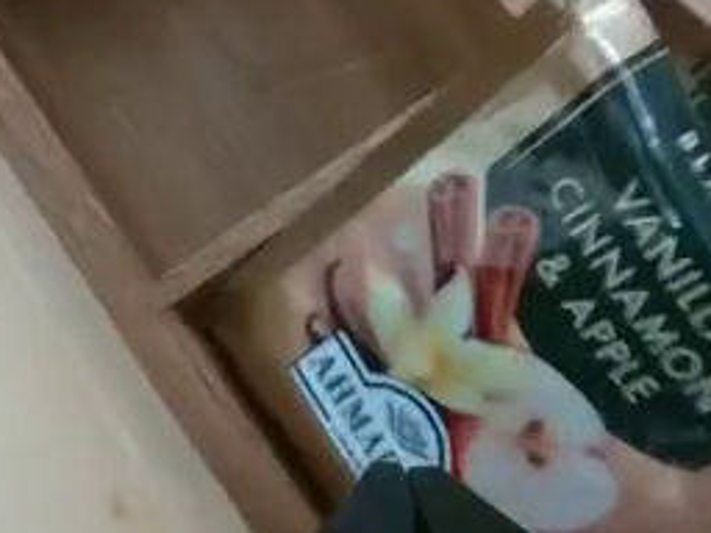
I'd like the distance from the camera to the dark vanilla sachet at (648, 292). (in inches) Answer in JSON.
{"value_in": 3.9}
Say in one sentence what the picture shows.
A shiny Ahmad tea sachet labelled vanilla, cinnamon and apple lies in a compartment of a wooden box, with dark gripper tips at the bottom edge.
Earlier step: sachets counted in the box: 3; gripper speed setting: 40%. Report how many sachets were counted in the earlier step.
The earlier step counted 3 sachets.
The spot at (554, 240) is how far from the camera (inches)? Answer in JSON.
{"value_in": 4.0}
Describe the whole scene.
A brown wooden box with dividers sits on a pale surface, and the compartment at the upper left looks empty. Another compartment holds a glossy sachet printed with cinnamon sticks, a pale flower and a cut apple. Dark gripper tips reach in from the bottom edge, over part of the brand label.
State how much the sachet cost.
Can't tell from the photo.
